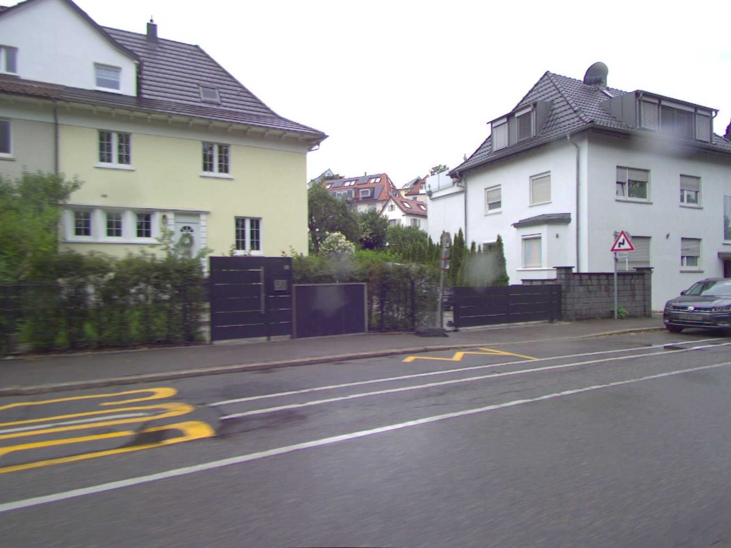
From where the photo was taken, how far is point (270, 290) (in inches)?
398

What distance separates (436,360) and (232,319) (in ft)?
14.3

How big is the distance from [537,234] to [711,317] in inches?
327

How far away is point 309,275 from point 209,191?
8292mm

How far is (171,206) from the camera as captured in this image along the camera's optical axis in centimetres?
1686

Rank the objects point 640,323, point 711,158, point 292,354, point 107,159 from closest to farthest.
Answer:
point 292,354 < point 640,323 < point 107,159 < point 711,158

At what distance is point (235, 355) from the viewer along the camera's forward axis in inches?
313

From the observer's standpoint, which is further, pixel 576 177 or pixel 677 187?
pixel 677 187

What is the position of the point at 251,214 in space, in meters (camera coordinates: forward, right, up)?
(18.55, -4.77, 2.37)

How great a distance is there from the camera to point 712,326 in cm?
1470

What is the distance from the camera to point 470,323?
14013 millimetres

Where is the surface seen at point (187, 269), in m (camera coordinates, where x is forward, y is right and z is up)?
(9.44, -3.81, 0.09)

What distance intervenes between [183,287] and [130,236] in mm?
8780

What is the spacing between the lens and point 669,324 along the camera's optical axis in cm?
1452

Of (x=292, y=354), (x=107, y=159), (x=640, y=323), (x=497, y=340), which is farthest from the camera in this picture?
(x=107, y=159)

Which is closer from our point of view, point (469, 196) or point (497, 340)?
point (497, 340)

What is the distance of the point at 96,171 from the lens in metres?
15.7

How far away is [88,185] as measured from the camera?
15594 mm

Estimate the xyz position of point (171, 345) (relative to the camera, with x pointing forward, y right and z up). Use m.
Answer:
(8.75, -3.86, -1.35)

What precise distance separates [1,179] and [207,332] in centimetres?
947

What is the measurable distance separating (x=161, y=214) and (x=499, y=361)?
542 inches

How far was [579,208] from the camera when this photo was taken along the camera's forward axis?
767 inches

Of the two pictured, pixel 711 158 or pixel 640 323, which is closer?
pixel 640 323
